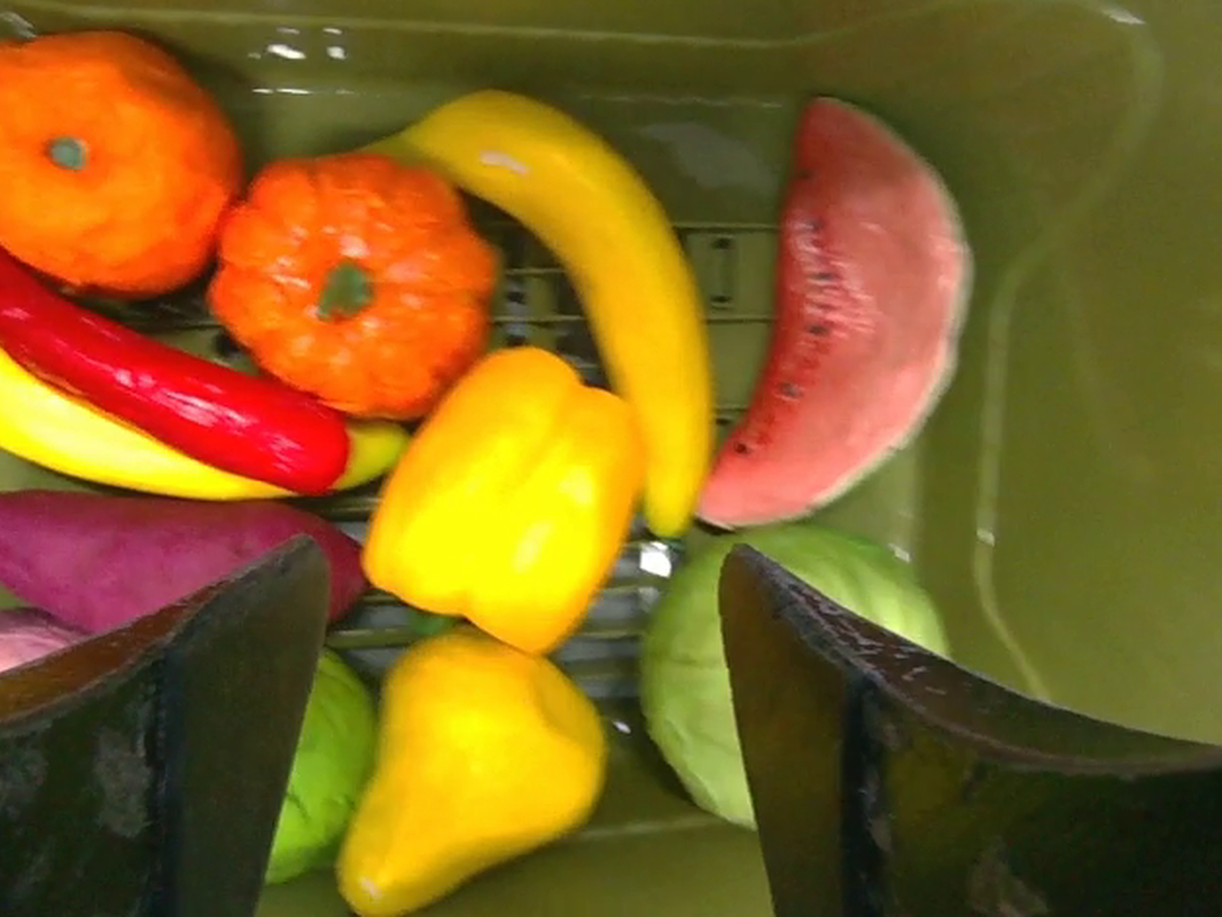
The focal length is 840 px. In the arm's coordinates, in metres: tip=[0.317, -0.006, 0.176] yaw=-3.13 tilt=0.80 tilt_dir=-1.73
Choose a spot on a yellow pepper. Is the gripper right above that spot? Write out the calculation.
Yellow pepper: pixel (510, 497)
Going straight down, the gripper lands at: (481, 492)
Gap right in the image ≈ 0.008 m
Gap up in the image ≈ -0.001 m
Image right, in the arm's axes = (cos(yaw), sin(yaw)) = (cos(-3.13), sin(-3.13)) = (-1.000, -0.012)
Image up, in the arm's axes = (-sin(yaw), cos(yaw)) = (0.012, -1.000)
Move = gap right × image right + gap up × image up = 0.008 × (-1.000, -0.012) + (-0.001) × (0.012, -1.000) = (-0.008, 0.001) m
Goal = tip + move = (0.317, -0.006) + (-0.008, 0.001) = (0.309, -0.005) m
Length of the move = √((-0.008)² + 0.001²) = 0.008 m
Lined up (within 0.02 m)? 0.008 < 0.02, so yes
